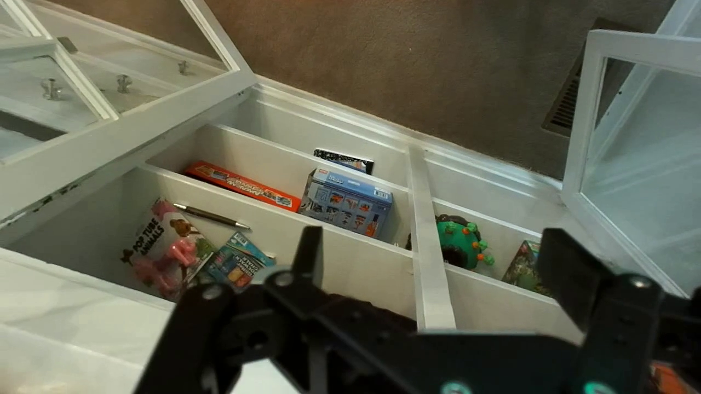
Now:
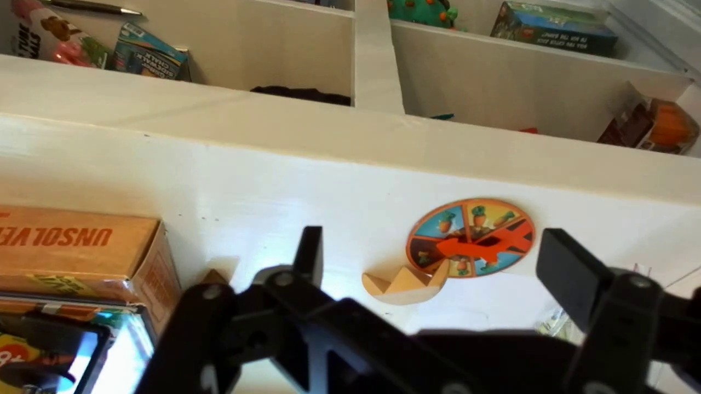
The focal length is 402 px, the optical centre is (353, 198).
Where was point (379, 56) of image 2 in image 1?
[442, 318]
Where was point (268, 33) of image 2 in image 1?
[342, 257]
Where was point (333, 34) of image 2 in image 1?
[394, 266]
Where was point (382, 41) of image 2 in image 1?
[443, 301]
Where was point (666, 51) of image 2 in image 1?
hidden
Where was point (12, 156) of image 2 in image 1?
out of view
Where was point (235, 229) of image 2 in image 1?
out of view
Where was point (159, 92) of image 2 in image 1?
hidden
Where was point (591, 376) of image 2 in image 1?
on the gripper
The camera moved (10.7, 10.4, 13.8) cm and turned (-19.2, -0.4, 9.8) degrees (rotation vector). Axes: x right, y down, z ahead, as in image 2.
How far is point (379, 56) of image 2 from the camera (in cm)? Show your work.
Same point in image 1: (442, 318)
Lens distortion: small
Without the rotation = (442, 318) rotated by (19.2, 0.4, -9.8) degrees = (449, 164)
Parallax in y = 164 - 56 = 108 px
Pixels from centre = 164 - 198 = -34 px
Depth = (focal length * move down - pixels from centre * move ahead) / parallax = (402 * 10.4 - (-34) * 13.8) / 108 = (4180.8 - (-469.2)) / 108 = 4650 / 108 = 43.1 cm
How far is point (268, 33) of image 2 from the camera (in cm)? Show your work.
Same point in image 1: (342, 257)
Lens distortion: small
Without the rotation = (342, 257) rotated by (19.2, 0.4, -9.8) degrees = (343, 122)
Parallax in y = 122 - 33 = 89 px
Pixels from centre = 122 - 198 = -76 px
Depth = (focal length * move down - pixels from centre * move ahead) / parallax = (402 * 10.4 - (-76) * 13.8) / 89 = (4180.8 - (-1048.8)) / 89 = 5229.6 / 89 = 58.8 cm
